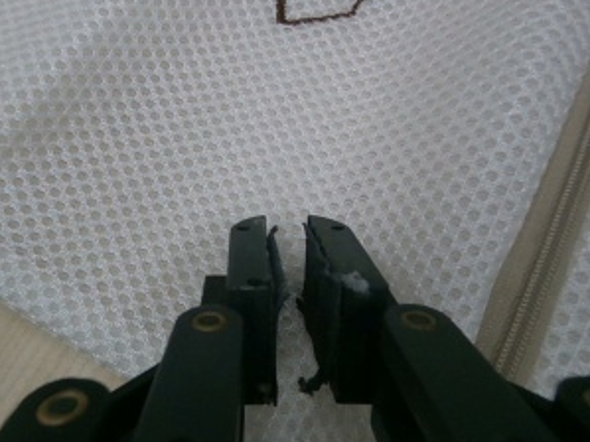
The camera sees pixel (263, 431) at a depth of 9.7 cm.
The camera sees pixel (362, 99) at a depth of 14.7 cm.
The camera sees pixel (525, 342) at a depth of 12.3 cm.
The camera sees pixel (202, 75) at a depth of 14.3 cm.
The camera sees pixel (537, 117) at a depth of 13.9 cm.
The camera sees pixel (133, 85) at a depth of 13.7 cm.
